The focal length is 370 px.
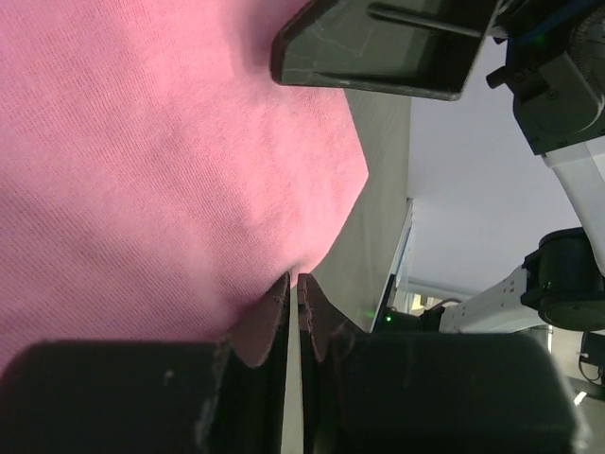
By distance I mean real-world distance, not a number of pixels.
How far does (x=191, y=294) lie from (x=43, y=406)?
0.08 meters

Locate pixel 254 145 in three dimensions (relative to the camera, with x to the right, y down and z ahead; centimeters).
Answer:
(-1.6, -2.7, 12.1)

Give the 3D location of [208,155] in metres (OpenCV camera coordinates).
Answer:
(-0.027, -0.021, 0.106)

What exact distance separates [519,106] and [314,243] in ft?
0.58

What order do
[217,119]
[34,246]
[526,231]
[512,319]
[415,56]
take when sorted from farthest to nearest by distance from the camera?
[526,231], [512,319], [415,56], [217,119], [34,246]

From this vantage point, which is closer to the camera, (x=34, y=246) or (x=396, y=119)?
(x=34, y=246)

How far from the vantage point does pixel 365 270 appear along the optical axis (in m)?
0.50

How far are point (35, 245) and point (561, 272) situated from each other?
0.45 m

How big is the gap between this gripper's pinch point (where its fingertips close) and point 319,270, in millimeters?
173

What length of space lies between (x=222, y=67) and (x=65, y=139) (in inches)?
2.03

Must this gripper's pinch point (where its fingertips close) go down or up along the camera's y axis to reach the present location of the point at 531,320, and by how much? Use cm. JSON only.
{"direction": "down", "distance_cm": 9.0}

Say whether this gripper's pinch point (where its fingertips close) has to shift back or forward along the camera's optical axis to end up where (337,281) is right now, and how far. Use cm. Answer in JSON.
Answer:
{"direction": "forward", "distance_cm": 23.3}

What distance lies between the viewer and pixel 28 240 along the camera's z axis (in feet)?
0.24

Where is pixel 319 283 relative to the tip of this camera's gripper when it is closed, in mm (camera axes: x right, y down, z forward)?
(18, 30, 181)

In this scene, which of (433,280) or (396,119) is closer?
(396,119)

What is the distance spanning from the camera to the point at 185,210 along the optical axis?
0.10 m

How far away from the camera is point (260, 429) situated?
55 mm

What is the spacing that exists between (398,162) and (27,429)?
61.1cm

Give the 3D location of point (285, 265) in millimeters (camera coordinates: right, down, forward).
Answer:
(-6, 13, 138)

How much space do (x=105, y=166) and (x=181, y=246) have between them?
0.03 metres

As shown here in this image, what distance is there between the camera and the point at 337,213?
0.542ft

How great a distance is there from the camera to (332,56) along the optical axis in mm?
112

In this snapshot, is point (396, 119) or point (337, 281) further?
point (396, 119)

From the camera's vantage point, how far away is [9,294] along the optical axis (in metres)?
0.07

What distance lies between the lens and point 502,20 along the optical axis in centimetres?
20.3

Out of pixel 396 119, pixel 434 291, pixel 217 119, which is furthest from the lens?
pixel 434 291

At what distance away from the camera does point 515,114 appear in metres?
0.24
